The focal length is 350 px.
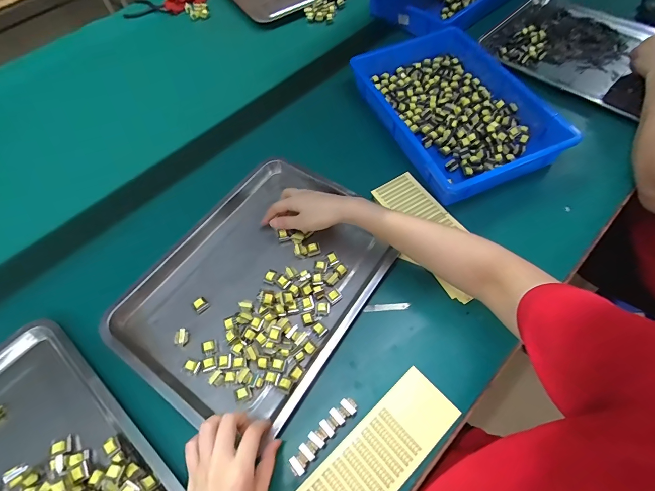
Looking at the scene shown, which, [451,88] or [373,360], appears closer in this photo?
[373,360]

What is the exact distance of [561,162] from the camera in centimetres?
57.6

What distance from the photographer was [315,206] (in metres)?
0.484

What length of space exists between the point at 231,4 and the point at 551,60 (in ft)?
2.468

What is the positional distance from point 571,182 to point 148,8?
106.0 centimetres

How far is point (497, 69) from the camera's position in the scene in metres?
0.638

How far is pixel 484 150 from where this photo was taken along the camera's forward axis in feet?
1.875

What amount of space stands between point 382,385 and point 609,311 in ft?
0.842

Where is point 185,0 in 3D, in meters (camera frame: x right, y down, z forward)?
(-0.366, -0.633, 0.901)

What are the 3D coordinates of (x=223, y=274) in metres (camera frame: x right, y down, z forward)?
(-0.161, 0.046, 0.538)

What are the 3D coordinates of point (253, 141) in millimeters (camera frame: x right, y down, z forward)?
(-227, -322, 1074)

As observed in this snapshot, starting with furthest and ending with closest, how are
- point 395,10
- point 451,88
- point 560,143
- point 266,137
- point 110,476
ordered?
point 266,137 → point 395,10 → point 451,88 → point 560,143 → point 110,476

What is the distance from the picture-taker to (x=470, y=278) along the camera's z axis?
0.405 m

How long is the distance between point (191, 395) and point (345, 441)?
0.200 m

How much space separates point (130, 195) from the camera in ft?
2.373

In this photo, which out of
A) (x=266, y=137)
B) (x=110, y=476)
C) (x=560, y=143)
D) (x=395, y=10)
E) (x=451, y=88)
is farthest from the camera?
(x=266, y=137)

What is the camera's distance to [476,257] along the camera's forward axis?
390 millimetres

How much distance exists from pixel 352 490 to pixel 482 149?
1.709 feet

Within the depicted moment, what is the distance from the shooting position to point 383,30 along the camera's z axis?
78.9cm

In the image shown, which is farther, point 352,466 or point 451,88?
point 451,88

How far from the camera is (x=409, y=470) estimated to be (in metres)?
0.392

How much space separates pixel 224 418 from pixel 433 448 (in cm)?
24.0

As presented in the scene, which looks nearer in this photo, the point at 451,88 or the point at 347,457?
the point at 347,457
